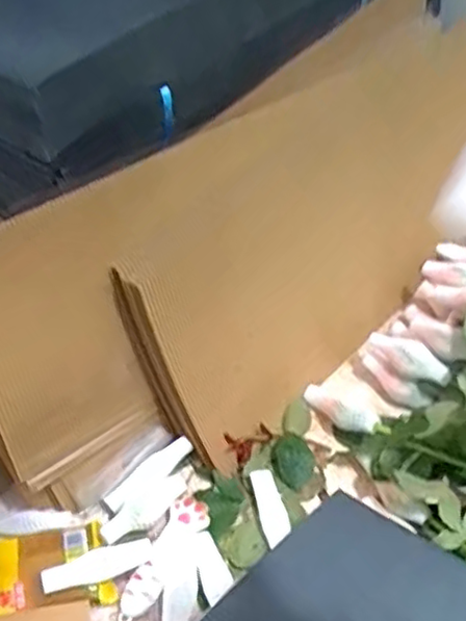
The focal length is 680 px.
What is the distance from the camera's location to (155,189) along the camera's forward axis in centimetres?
56.0

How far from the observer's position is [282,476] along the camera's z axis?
617 millimetres

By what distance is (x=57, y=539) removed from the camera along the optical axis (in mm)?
571

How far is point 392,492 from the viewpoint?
1.882 ft

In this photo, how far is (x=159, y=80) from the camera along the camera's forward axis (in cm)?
52.1

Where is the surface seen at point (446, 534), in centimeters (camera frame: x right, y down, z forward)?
(17.4, 18.2, 53.9)

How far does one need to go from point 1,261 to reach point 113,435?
210mm

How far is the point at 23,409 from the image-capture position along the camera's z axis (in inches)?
19.82

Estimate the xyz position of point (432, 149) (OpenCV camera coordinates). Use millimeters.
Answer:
(214, -172, 749)

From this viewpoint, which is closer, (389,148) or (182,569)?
(182,569)

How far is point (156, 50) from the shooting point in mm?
503

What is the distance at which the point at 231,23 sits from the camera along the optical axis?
22.46 inches

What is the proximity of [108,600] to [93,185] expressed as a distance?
0.332m

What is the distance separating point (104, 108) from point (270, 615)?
34.9 cm

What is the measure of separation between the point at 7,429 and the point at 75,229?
0.517 feet

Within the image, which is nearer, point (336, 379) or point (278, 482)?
point (278, 482)

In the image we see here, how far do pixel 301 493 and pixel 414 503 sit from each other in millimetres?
101

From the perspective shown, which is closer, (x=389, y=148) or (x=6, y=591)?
(x=6, y=591)

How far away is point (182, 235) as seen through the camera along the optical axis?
2.019 ft

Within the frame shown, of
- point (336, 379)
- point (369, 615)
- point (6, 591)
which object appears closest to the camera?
point (369, 615)

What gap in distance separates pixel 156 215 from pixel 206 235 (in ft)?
0.237

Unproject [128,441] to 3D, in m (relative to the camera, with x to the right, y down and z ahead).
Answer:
(-0.094, 0.118, 0.602)

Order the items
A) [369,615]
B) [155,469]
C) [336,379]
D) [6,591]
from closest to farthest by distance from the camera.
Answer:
[369,615], [6,591], [155,469], [336,379]
